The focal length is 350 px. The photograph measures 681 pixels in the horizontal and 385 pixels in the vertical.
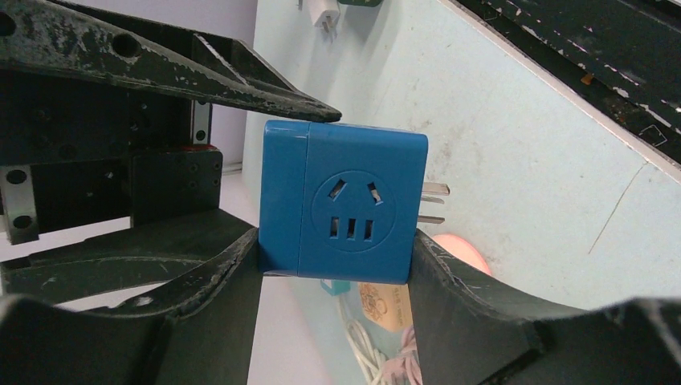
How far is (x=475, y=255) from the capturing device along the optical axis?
332 millimetres

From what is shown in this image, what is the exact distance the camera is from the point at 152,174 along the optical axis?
172 mm

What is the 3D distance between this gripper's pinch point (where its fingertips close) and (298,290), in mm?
688

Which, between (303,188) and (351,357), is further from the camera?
(351,357)

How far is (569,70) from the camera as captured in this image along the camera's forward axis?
0.239 meters

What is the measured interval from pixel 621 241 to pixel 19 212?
1.099 feet

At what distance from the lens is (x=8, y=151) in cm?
12.5

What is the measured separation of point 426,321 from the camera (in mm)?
112

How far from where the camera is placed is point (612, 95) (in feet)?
0.721

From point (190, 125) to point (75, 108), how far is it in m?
0.057

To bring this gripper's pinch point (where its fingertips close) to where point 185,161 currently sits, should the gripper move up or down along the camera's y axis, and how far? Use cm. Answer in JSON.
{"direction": "up", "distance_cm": 3.4}

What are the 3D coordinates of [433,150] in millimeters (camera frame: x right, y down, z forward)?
(94, -45, 361)

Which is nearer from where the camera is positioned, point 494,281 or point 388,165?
point 494,281

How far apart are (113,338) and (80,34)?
11.0 cm

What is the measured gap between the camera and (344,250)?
128mm

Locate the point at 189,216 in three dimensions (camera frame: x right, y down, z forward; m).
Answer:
(-0.086, 0.013, 0.193)

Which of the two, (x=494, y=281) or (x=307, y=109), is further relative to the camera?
(x=307, y=109)

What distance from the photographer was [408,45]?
1.190ft

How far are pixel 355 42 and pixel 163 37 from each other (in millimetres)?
329

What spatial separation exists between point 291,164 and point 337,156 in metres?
0.016

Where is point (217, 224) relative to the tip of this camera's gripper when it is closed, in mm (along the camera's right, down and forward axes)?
(-67, -1, 40)

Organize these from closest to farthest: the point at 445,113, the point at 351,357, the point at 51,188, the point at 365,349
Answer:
1. the point at 51,188
2. the point at 445,113
3. the point at 365,349
4. the point at 351,357

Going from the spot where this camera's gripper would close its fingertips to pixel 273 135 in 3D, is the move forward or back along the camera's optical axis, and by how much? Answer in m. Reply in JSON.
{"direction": "back", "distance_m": 0.029}

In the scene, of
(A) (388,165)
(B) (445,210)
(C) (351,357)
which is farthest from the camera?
(C) (351,357)

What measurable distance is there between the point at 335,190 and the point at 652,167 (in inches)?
8.36

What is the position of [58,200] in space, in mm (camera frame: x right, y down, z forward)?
(-129, 3, 154)

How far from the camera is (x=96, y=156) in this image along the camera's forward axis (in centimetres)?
14.7
